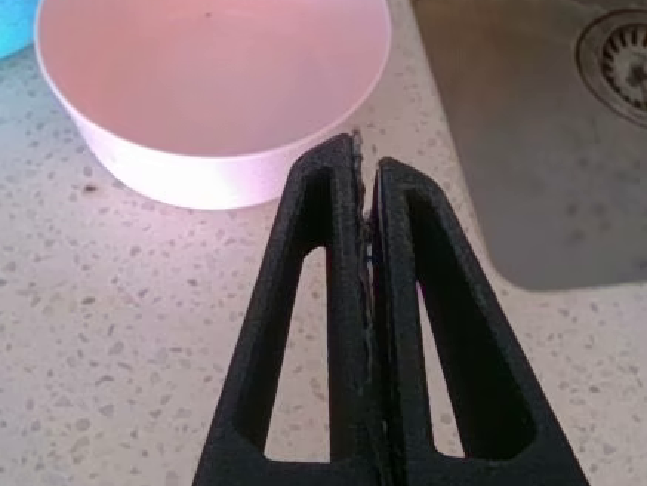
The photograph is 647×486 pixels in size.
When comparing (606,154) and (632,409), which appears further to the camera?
(606,154)

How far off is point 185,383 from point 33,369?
0.160 ft

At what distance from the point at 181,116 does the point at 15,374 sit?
0.11 m

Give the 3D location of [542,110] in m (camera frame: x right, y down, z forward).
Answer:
(0.153, -0.096, 0.695)

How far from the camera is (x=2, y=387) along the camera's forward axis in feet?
0.98

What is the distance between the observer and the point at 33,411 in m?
0.29

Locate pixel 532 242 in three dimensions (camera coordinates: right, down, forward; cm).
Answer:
(13.2, -0.2, 63.1)

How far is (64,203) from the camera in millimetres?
336

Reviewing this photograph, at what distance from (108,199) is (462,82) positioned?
16.37 inches

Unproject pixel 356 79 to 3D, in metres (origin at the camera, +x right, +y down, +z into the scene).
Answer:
(0.010, -0.057, 0.332)

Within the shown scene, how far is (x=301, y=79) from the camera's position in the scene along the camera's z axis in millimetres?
358

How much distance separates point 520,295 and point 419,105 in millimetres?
90

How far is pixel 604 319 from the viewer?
0.33 m

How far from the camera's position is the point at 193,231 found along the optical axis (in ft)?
1.10

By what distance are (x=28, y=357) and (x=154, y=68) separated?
12.1cm

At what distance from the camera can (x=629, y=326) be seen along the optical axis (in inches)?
13.10

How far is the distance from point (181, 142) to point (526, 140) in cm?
38.4

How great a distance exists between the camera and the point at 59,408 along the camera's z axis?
0.30 metres

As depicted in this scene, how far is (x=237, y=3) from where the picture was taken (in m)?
0.37
